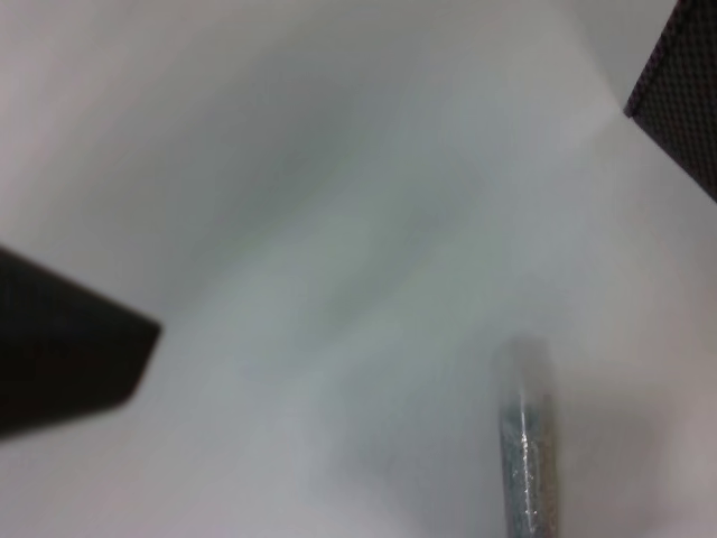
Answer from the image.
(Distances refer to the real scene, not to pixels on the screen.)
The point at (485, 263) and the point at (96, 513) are 14.5 centimetres apart.
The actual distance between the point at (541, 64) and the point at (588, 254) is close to 5.8 centimetres.
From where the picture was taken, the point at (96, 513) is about 21.7 centimetres away.
